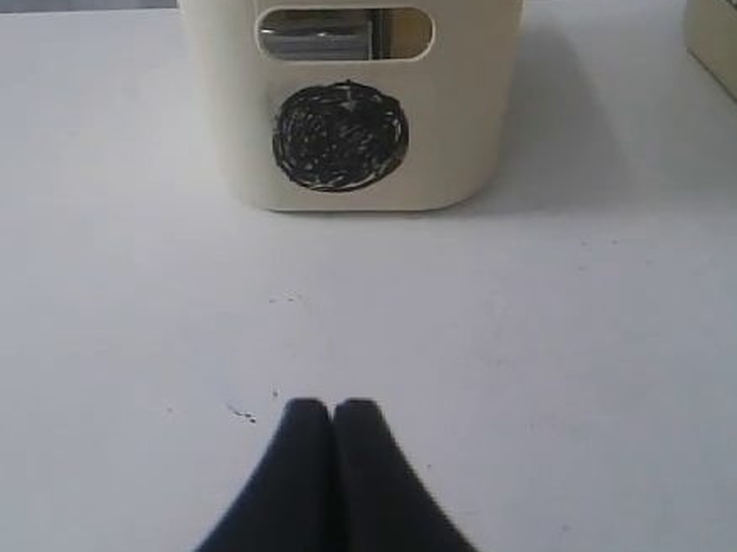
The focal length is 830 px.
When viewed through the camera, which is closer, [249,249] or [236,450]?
[236,450]

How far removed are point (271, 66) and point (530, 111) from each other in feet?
0.710

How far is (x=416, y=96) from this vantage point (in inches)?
15.36

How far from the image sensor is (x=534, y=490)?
0.993ft

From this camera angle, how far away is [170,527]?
28.8 centimetres

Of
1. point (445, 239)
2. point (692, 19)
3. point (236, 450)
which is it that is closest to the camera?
point (236, 450)

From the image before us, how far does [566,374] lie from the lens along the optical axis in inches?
13.74

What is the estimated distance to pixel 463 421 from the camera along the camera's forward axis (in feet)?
1.075

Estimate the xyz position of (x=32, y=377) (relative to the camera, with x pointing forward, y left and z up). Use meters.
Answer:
(0.345, 0.141, -0.043)

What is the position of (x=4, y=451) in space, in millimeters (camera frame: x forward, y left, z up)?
(313, 139, -67)

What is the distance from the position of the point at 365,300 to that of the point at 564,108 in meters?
0.231

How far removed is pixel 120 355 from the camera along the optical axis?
0.355 meters

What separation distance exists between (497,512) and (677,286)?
160 millimetres

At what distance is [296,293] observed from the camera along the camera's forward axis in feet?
1.281

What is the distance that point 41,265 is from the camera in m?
0.408

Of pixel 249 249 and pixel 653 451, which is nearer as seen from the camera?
pixel 653 451

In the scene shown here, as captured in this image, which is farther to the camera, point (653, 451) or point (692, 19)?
point (692, 19)

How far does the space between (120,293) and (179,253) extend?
0.130 feet

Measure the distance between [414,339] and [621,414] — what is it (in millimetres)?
88

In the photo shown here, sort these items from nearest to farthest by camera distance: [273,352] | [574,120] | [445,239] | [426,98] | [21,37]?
[273,352]
[426,98]
[445,239]
[574,120]
[21,37]

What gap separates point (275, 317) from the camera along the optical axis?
37.6 centimetres

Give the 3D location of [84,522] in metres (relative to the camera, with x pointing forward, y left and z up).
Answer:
(0.289, 0.099, -0.086)

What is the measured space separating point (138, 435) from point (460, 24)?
221 millimetres
